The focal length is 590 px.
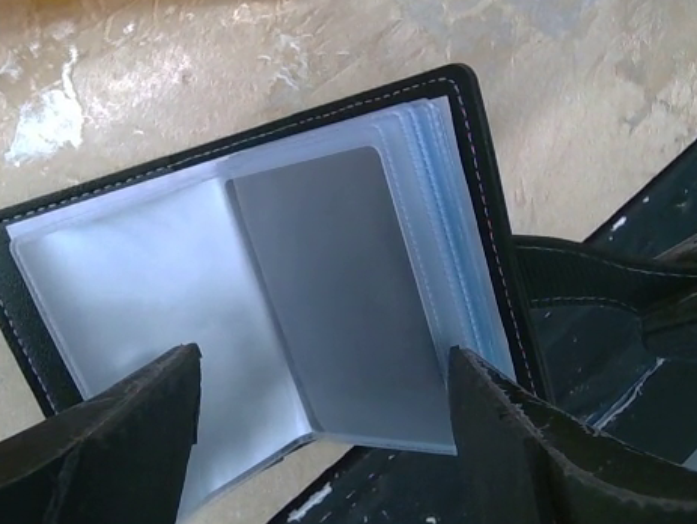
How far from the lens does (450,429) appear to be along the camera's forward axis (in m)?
0.153

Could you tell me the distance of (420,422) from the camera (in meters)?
0.159

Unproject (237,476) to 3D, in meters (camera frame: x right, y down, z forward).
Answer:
(-0.035, 0.067, 0.183)

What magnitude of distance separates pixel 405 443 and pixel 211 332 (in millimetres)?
64

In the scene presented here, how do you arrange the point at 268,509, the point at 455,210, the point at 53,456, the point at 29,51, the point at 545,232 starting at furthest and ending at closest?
the point at 545,232 → the point at 268,509 → the point at 29,51 → the point at 455,210 → the point at 53,456

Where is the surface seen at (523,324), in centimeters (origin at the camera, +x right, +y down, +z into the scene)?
(4.2, 1.5, 14.0)

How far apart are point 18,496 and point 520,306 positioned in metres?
0.107

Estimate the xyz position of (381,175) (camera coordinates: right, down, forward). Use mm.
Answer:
(8, -20, 138)

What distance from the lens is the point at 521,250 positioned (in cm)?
13.5

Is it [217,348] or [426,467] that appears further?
[426,467]

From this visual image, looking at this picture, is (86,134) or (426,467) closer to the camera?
(86,134)

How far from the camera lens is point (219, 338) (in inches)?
6.81

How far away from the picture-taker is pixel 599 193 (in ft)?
0.748

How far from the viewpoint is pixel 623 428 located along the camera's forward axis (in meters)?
0.239

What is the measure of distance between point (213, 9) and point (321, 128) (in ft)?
0.183

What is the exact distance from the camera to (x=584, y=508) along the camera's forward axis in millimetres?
63

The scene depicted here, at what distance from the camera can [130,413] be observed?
99 millimetres

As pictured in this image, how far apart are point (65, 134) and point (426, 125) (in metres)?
0.100

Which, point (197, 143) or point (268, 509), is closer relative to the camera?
point (197, 143)

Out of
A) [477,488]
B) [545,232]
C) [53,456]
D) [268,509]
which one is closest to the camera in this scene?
[53,456]

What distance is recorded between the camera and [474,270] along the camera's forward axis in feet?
0.456

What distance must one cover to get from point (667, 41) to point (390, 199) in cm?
16.5

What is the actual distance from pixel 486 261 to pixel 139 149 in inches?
4.04
